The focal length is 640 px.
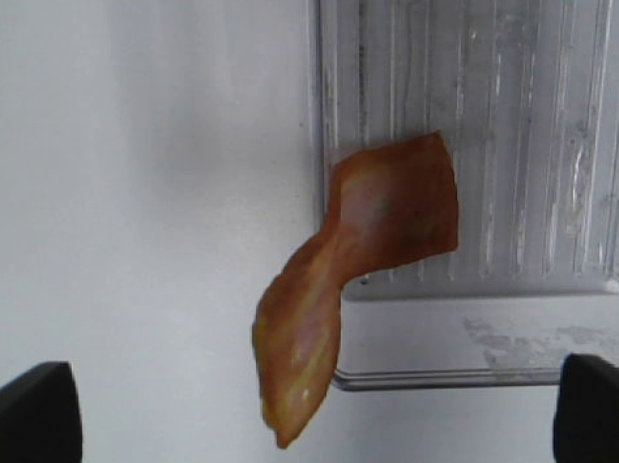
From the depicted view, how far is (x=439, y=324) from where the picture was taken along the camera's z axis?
8.49 inches

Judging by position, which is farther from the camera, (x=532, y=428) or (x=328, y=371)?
(x=532, y=428)

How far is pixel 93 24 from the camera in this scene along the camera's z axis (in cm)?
20.9

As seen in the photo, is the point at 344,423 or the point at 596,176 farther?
the point at 344,423

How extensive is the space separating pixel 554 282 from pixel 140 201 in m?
0.150

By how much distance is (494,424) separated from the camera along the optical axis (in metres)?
0.249

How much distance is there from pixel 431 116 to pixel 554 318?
0.083 meters

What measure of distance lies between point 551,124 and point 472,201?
37mm

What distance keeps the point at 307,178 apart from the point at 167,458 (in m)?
0.123

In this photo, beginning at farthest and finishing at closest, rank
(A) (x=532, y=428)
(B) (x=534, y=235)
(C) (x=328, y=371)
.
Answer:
1. (A) (x=532, y=428)
2. (B) (x=534, y=235)
3. (C) (x=328, y=371)

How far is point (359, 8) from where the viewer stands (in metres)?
0.208

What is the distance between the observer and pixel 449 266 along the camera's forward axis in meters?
0.231

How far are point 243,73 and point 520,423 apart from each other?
6.58 inches

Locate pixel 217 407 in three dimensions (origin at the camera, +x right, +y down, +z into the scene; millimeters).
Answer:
(-35, 67, 245)

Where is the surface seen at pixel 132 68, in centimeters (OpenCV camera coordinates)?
(-5.8, -5.3, 21.2)

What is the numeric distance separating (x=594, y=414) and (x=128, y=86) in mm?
170

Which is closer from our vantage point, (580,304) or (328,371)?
(328,371)

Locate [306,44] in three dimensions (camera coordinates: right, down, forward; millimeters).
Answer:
(-1, -61, 211)

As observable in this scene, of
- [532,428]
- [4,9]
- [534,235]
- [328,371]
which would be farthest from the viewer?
[532,428]

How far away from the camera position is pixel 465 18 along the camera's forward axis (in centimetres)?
20.9

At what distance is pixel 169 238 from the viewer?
0.227m

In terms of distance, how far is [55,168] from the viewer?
0.723 feet

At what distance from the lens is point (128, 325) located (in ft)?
0.774
